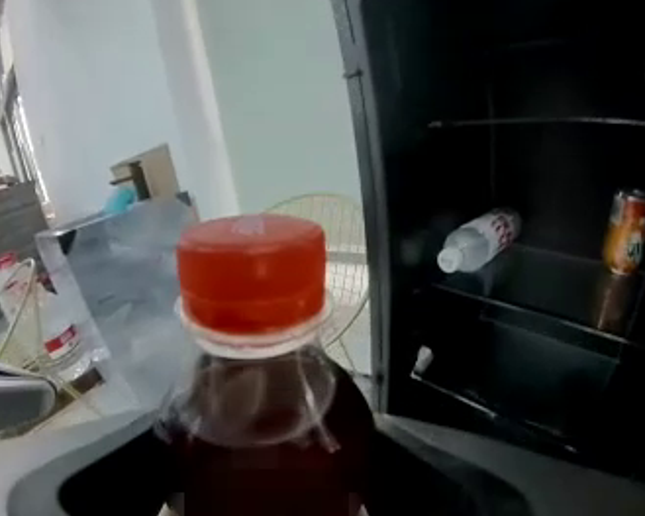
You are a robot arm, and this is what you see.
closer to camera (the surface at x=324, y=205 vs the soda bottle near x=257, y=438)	The soda bottle near x=257, y=438
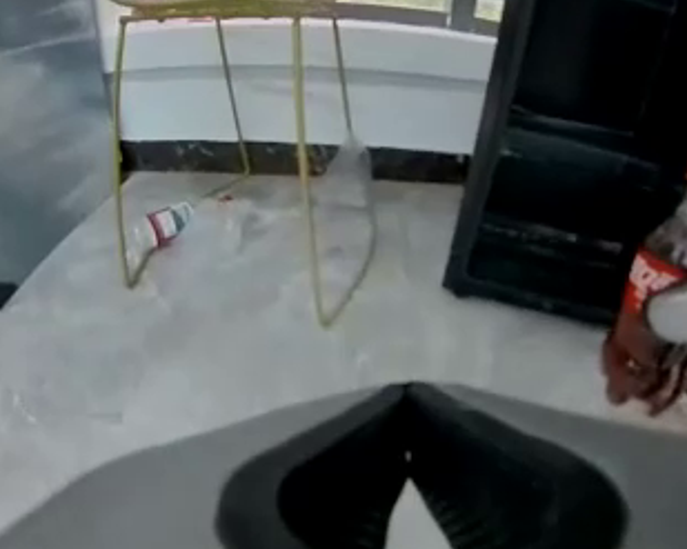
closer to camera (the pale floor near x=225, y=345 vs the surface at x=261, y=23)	The pale floor near x=225, y=345
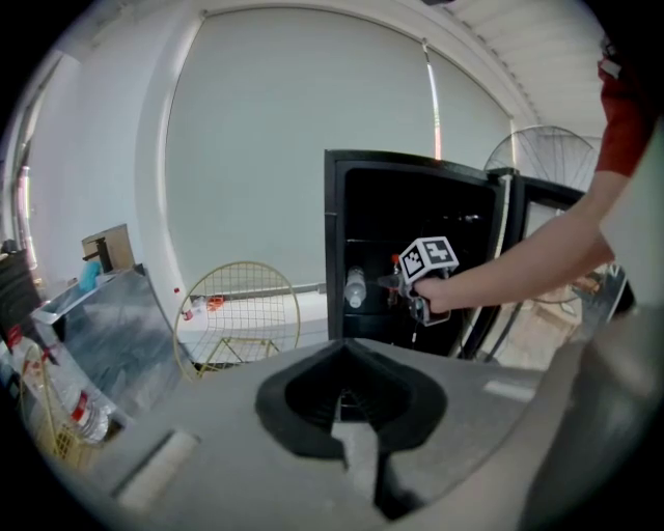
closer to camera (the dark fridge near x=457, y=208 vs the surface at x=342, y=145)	The dark fridge near x=457, y=208
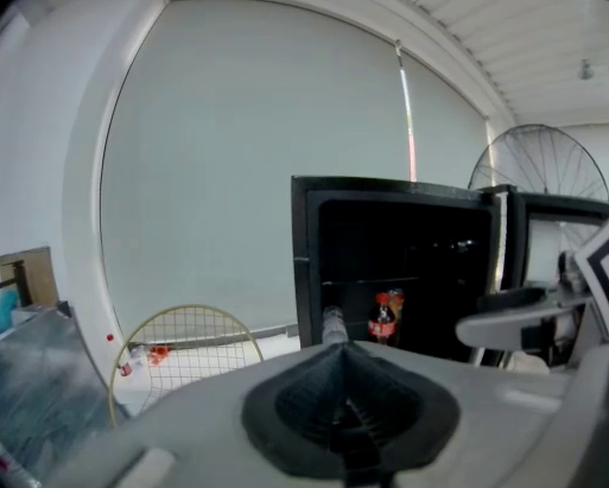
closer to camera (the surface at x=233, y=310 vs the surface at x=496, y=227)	The surface at x=496, y=227
